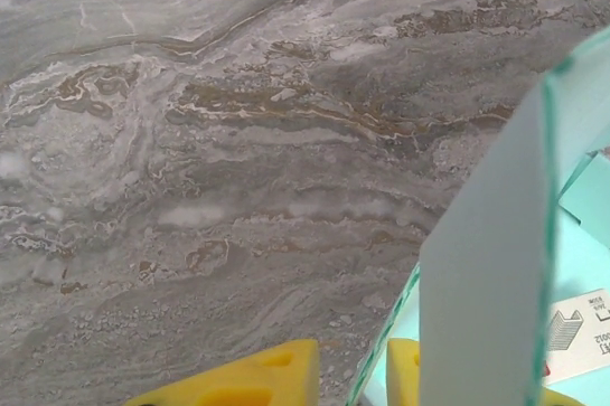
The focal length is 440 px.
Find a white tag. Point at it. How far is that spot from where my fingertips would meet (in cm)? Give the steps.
Where the fingertips would meet: at (351, 363), depth ≈ 9.3 cm
White tag: at (590, 337), depth ≈ 18.4 cm
Ahead = object depth - fingertip depth = 18.4 - 9.3 = 9.1 cm
Right of the fingertips ≈ 10.2 cm
Down from the fingertips ≈ 2.4 cm
Straight-line distance = √(ahead² + right² + down²) = √(9.1² + 10.2² + 2.4²) = 13.9 cm
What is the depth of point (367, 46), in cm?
30.5
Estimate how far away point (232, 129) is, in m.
0.261
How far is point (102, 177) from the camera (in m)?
0.240
